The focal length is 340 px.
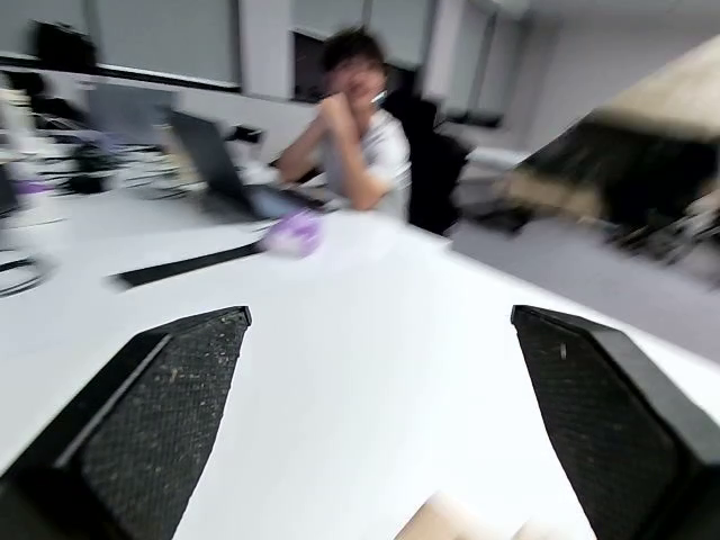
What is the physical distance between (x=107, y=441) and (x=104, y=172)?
1155mm

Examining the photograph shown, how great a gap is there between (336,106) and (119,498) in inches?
40.72

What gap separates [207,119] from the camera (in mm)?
688

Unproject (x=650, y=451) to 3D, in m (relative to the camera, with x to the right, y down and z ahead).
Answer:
(0.042, 0.024, 0.051)

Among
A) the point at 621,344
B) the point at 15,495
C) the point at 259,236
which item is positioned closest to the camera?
the point at 15,495

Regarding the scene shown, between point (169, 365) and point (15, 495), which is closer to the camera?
point (15, 495)

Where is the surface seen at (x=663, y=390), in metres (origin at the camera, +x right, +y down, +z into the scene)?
(0.047, 0.016, 0.054)

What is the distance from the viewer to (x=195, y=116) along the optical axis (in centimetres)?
71.2

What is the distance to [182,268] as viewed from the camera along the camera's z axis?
572 mm

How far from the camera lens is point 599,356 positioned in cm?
6.3

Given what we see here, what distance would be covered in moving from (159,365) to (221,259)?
2.009 feet

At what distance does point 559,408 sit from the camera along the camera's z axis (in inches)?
2.97

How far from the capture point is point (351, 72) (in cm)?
95.2

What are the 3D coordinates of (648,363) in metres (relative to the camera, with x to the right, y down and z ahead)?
(0.049, 0.013, 0.060)

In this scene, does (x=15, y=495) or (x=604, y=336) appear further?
(x=604, y=336)

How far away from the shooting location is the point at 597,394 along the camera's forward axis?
0.06m

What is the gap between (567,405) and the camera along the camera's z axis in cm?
7.2

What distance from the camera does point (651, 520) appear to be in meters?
0.05

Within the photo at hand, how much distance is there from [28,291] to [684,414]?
65.7cm

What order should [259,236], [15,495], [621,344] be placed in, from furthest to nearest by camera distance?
[259,236], [621,344], [15,495]

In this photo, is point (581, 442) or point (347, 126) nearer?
point (581, 442)
